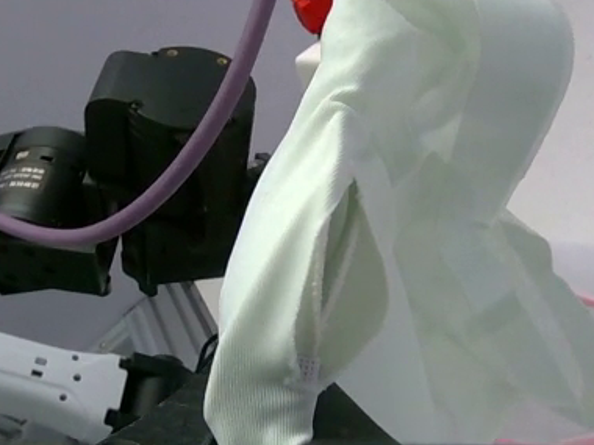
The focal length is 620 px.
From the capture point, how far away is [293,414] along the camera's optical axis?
79 mm

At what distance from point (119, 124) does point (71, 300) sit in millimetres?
585

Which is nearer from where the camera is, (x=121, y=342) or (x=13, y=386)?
(x=13, y=386)

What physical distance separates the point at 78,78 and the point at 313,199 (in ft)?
2.072

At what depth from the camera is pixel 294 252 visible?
0.087m

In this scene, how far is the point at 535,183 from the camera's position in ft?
1.935

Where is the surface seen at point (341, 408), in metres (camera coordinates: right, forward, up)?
(0.007, 0.090, -0.028)

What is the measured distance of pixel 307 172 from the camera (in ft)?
0.300

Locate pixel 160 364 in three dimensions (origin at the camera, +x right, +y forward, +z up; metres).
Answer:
(-0.115, 0.508, -0.119)

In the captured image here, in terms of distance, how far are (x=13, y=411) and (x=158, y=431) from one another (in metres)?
0.452

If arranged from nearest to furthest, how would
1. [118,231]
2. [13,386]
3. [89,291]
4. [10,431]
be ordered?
[118,231]
[89,291]
[13,386]
[10,431]

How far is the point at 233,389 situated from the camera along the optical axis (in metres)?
0.080

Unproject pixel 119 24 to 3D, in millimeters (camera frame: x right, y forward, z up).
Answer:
(-185, 652, 207)

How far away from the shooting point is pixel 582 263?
1.668ft

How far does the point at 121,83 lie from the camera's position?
0.255 metres

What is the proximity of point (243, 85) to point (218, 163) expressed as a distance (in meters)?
0.036

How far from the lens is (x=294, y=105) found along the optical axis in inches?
30.82

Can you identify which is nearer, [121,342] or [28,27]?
[28,27]

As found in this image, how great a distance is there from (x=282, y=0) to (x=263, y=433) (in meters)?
0.697

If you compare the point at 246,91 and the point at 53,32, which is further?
the point at 53,32

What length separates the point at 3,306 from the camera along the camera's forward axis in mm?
748

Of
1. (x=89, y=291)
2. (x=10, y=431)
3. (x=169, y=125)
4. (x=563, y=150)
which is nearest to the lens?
(x=169, y=125)

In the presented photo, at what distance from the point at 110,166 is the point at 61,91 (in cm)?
43.4
